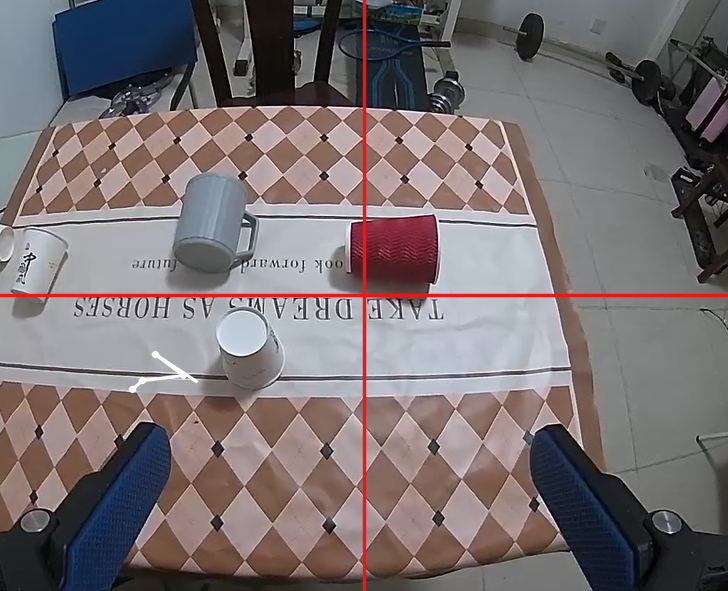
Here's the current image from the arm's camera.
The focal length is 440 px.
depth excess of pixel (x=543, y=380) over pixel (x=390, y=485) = 0.075 m
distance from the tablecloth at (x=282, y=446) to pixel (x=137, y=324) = 0.235 m
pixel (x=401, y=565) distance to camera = 0.407 m
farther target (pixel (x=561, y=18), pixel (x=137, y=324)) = Pixel (x=561, y=18)
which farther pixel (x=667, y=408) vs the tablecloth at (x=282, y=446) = Pixel (x=667, y=408)
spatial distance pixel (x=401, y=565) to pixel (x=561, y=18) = 2.818 m
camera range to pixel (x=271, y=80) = 1.133 m
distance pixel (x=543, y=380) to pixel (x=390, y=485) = 0.236 m
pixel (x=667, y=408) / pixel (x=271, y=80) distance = 1.719 m
